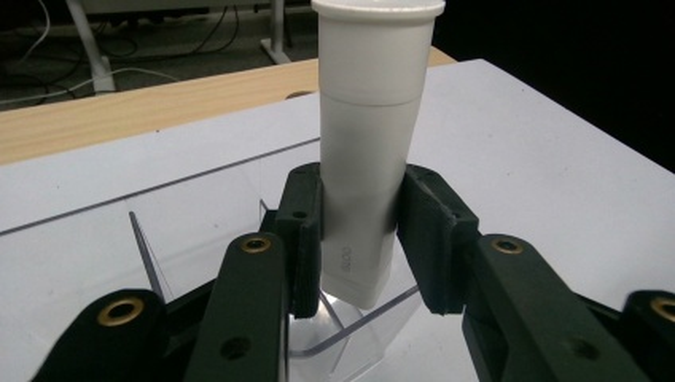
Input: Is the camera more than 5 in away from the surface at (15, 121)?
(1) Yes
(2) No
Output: 1
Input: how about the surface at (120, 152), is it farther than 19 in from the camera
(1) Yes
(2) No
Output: 2
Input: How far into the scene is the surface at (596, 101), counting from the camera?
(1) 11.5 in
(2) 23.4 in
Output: 2
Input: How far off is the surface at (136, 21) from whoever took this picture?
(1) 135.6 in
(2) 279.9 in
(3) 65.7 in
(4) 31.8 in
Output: 3
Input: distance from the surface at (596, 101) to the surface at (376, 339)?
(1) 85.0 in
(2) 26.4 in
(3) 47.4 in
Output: 2
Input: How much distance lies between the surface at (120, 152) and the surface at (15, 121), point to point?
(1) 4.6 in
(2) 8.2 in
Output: 1
